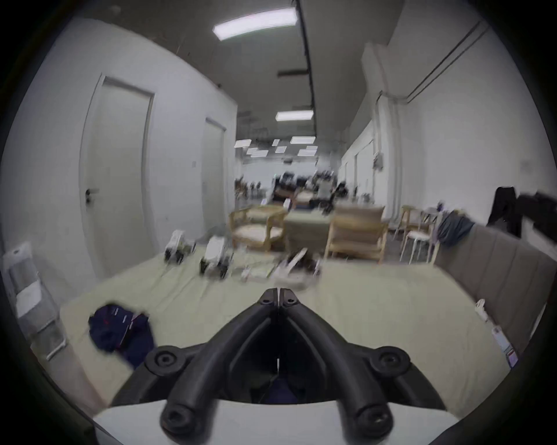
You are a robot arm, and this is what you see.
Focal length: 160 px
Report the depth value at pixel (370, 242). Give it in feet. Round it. 4 feet.
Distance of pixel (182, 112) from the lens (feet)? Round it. 6 feet.
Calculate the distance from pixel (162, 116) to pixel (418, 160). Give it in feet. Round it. 15 feet.
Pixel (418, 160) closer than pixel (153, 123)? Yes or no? No.
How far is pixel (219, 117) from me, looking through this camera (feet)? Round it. 9 feet.
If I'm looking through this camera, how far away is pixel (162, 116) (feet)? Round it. 5 feet.
